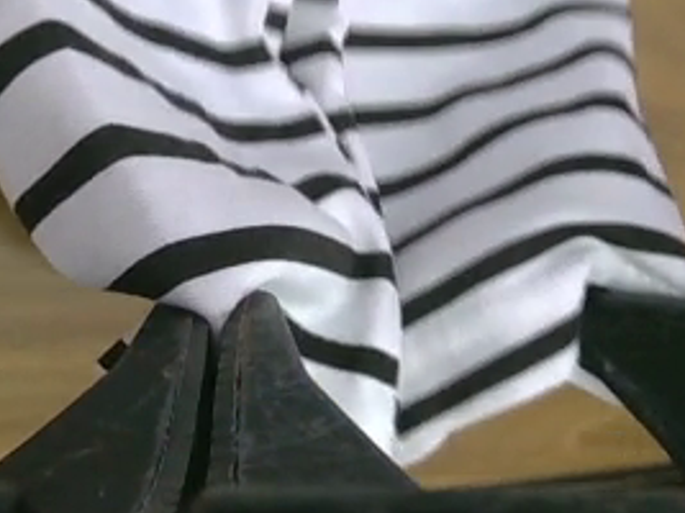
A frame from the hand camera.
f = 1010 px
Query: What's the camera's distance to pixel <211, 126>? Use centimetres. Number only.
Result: 18.4
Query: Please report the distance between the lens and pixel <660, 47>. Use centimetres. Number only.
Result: 31.4
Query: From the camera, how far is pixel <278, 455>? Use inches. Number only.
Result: 3.4
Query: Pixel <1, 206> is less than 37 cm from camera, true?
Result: Yes.
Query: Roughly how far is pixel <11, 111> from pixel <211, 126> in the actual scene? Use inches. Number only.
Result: 1.7
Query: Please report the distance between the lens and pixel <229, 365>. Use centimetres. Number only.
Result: 10.9
